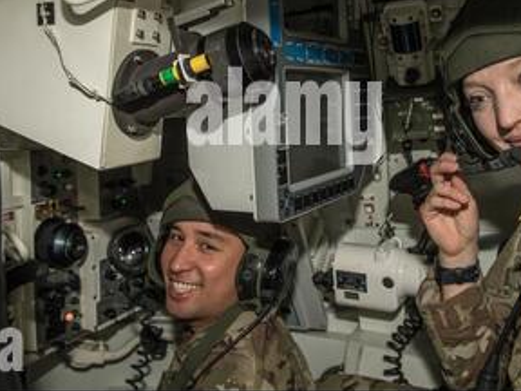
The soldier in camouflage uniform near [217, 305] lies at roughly 1.00 m from the camera.
